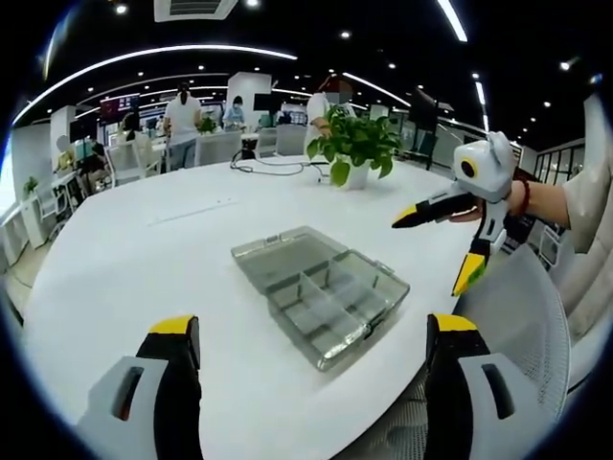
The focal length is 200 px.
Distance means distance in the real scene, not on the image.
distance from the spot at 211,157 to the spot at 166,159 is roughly 0.92 metres
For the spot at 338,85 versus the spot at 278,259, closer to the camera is the spot at 278,259.
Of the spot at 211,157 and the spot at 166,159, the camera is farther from the spot at 166,159.
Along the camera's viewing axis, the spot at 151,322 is 0.19 metres out.
